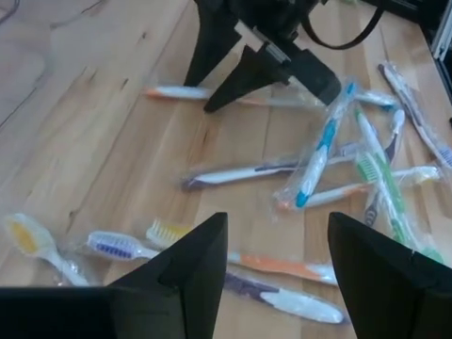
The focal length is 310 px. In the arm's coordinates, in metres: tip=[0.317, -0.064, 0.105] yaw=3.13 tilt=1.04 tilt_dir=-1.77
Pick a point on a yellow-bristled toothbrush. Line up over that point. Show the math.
Yellow-bristled toothbrush: pixel (28, 234)
Where the gripper would land: (220, 306)
Gap right in the picture ~ -0.119 m
Gap up in the picture ~ 0.028 m
Picture right, in the arm's axes = (cos(yaw), sin(yaw)) = (cos(3.13), sin(3.13)) = (-1.000, 0.012)
Picture up, in the arm's axes = (-sin(yaw), cos(yaw)) = (-0.012, -1.000)
Move = gap right * picture right + gap up * picture up = -0.119 * (-1.000, 0.012) + 0.028 * (-0.012, -1.000) = (0.119, -0.029) m
Target = tip + move = (0.317, -0.064) + (0.119, -0.029) = (0.436, -0.093) m
Distance to move = sqrt(0.119**2 + (-0.029)**2) = 0.122 m
Lined up already (within 0.02 m)? 0.122 >= 0.02, so no
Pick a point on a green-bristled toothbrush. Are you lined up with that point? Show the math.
Green-bristled toothbrush: pixel (380, 182)
Where the gripper would land: (220, 306)
Gap right in the picture ~ 0.130 m
Gap up in the picture ~ 0.106 m
Picture right, in the arm's axes = (cos(yaw), sin(yaw)) = (cos(3.13), sin(3.13)) = (-1.000, 0.012)
Picture up, in the arm's axes = (-sin(yaw), cos(yaw)) = (-0.012, -1.000)
Move = gap right * picture right + gap up * picture up = 0.130 * (-1.000, 0.012) + 0.106 * (-0.012, -1.000) = (-0.131, -0.104) m
Target = tip + move = (0.317, -0.064) + (-0.131, -0.104) = (0.186, -0.168) m
Distance to move = sqrt((-0.131)**2 + (-0.104)**2) = 0.167 m
Lined up (within 0.02 m)? 0.167 >= 0.02, so no
